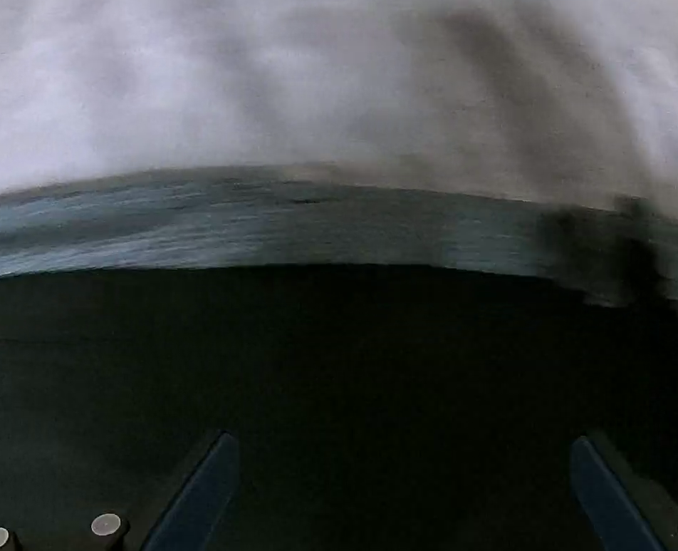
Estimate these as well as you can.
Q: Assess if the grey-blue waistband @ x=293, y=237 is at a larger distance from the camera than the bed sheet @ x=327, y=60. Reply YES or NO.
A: NO.
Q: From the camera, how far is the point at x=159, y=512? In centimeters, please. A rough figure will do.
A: About 8 centimeters.
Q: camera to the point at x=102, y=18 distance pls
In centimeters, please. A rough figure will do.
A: About 19 centimeters.
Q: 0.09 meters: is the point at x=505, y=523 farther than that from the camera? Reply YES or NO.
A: YES.
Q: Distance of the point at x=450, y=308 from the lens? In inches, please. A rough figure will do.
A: About 6 inches.
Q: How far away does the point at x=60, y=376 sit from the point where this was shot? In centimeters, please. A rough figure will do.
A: About 14 centimeters.
